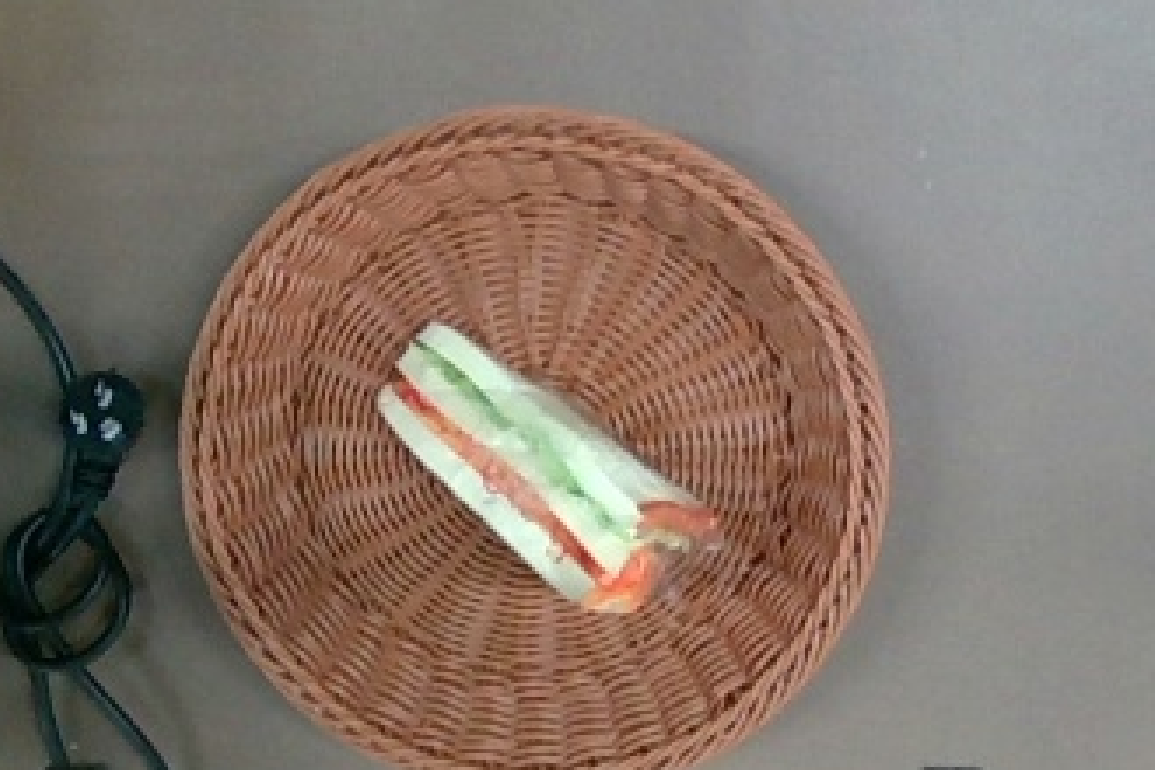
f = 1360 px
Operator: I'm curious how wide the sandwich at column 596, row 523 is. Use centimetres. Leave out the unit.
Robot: 5.6
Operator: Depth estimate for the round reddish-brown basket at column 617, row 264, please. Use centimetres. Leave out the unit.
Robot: 58.6
